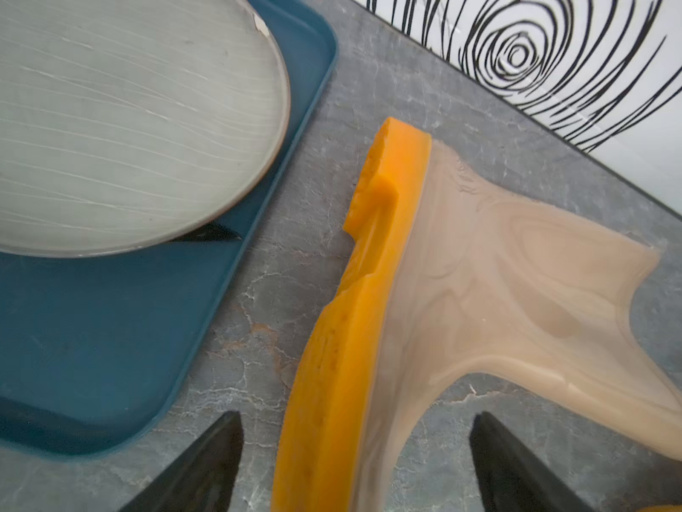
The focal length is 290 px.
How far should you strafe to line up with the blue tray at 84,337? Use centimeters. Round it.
14 to the left
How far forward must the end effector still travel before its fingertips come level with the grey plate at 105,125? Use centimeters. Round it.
12
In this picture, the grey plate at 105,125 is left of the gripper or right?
left
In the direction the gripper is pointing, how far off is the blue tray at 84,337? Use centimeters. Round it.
5
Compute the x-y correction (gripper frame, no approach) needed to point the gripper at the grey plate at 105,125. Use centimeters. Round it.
15 to the left / 8 up
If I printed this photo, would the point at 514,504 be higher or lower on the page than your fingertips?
lower
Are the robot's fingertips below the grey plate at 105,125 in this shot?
yes
